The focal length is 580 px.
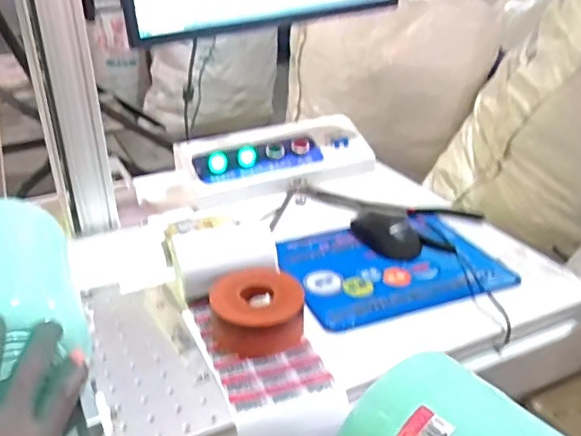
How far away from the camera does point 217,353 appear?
59.9 cm

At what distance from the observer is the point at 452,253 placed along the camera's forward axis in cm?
76.4

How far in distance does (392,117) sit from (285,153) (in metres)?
0.590

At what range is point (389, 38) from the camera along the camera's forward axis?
135.2 cm

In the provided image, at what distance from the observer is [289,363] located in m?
0.581

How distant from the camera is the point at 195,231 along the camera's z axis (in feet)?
2.499

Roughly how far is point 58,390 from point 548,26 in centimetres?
103.5

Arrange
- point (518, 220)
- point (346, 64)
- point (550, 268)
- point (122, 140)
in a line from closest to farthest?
point (550, 268), point (518, 220), point (346, 64), point (122, 140)

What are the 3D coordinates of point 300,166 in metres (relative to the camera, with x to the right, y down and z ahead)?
(0.016, -0.084, 0.953)

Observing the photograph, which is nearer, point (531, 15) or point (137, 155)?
point (531, 15)

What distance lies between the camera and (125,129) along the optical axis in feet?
7.410

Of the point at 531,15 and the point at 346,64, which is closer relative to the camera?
the point at 531,15

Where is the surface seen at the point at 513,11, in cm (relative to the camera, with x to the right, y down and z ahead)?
(48.0, -44.6, 128.8)

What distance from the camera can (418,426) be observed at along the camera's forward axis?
358 millimetres

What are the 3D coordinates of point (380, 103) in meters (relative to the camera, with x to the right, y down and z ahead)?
(0.222, -0.284, 1.458)

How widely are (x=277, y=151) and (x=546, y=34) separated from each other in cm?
53.6

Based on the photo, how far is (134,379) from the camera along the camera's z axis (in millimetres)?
556

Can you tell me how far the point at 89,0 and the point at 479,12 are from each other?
0.851 meters

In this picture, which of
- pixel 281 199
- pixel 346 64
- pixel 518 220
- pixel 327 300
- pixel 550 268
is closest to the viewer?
pixel 327 300

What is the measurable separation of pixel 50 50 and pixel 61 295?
14.05 inches

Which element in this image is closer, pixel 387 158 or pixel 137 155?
pixel 387 158

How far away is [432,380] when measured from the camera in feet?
1.287

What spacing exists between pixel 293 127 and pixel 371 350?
50.1cm
